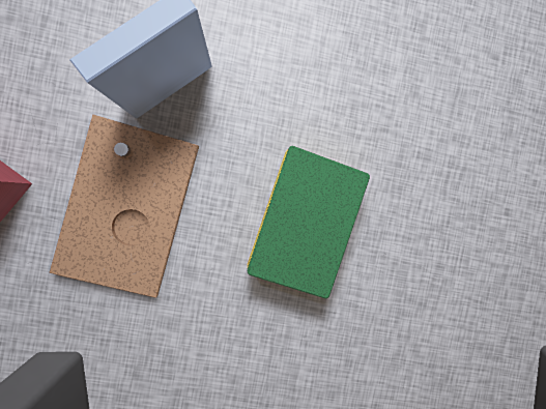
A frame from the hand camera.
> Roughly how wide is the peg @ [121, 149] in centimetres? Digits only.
0.8
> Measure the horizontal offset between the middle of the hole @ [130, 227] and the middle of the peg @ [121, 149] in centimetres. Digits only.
5.2
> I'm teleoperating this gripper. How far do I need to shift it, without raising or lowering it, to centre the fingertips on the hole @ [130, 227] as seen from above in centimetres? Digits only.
9.5
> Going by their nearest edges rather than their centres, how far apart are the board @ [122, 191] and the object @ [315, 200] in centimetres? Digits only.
5.4
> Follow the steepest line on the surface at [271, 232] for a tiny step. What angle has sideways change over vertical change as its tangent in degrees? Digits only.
90
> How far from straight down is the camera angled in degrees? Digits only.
3
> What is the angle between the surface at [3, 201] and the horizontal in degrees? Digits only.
90
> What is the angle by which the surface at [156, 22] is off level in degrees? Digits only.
0
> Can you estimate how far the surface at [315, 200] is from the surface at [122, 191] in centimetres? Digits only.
12.9
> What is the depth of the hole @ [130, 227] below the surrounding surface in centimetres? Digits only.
0.6
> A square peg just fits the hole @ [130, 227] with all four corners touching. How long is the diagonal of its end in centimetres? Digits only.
2.5
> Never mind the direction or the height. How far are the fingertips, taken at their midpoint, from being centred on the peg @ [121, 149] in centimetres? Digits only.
12.2
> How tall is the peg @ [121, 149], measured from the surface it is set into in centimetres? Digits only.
0.7
